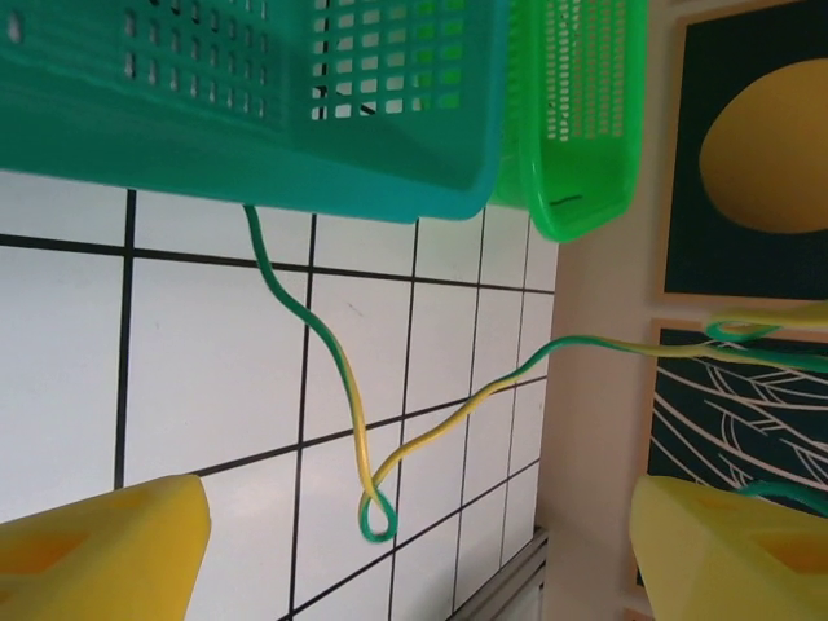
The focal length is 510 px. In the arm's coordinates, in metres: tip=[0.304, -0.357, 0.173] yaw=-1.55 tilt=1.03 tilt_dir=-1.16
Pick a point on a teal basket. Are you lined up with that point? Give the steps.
Teal basket: pixel (357, 109)
Going straight down, the gripper lands at: (40, 377)
Gap right in the image ~ 0.124 m
Gap up in the image ~ 0.110 m
Image right, in the arm's axes = (cos(yaw), sin(yaw)) = (cos(-1.55), sin(-1.55)) = (0.021, -1.000)
Image up, in the arm's axes = (-sin(yaw), cos(yaw)) = (1.000, 0.021)
Move = gap right * image right + gap up * image up = 0.124 * (0.021, -1.000) + 0.110 * (1.000, 0.021) = (0.113, -0.122) m
New position = tip + move = (0.304, -0.357) + (0.113, -0.122) = (0.417, -0.479) m
Distance to move = sqrt(0.113**2 + (-0.122)**2) = 0.166 m
Lined up (within 0.02 m)? 0.166 >= 0.02, so no
